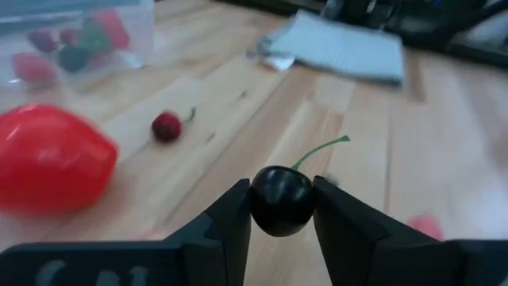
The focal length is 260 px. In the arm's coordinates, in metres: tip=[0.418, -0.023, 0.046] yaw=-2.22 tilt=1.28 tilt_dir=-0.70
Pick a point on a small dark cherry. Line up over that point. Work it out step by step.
Small dark cherry: at (279, 214)
Where the gripper would land: (280, 190)
Error right in the picture ≈ -0.003 m
Error up in the picture ≈ -0.017 m
Picture right, in the arm's axes = (cos(yaw), sin(yaw)) = (cos(-2.22), sin(-2.22)) = (-0.605, -0.797)
Picture up, in the arm's axes = (-sin(yaw), cos(yaw)) = (0.797, -0.605)
Move = error right * picture right + error up * picture up = -0.003 * (-0.605, -0.797) + (-0.017) * (0.797, -0.605) = (-0.012, 0.013) m
Goal = tip + move = (0.418, -0.023) + (-0.012, 0.013) = (0.406, -0.010) m
Length of the move = sqrt((-0.012)^2 + 0.013^2) = 0.018 m
Lined up already (within 0.02 m)? 0.018 < 0.02, so yes
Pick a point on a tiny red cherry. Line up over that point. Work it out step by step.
Tiny red cherry: at (166, 126)
Where the gripper would land: (280, 190)
Error right in the picture ≈ -0.072 m
Error up in the picture ≈ 0.087 m
Picture right, in the arm's axes = (cos(yaw), sin(yaw)) = (cos(-2.22), sin(-2.22)) = (-0.605, -0.797)
Picture up, in the arm's axes = (-sin(yaw), cos(yaw)) = (0.797, -0.605)
Move = error right * picture right + error up * picture up = -0.072 * (-0.605, -0.797) + 0.087 * (0.797, -0.605) = (0.113, 0.005) m
Goal = tip + move = (0.418, -0.023) + (0.113, 0.005) = (0.531, -0.018) m
Length of the move = sqrt(0.113^2 + 0.005^2) = 0.113 m
Lined up already (within 0.02 m)? 0.113 >= 0.02, so no
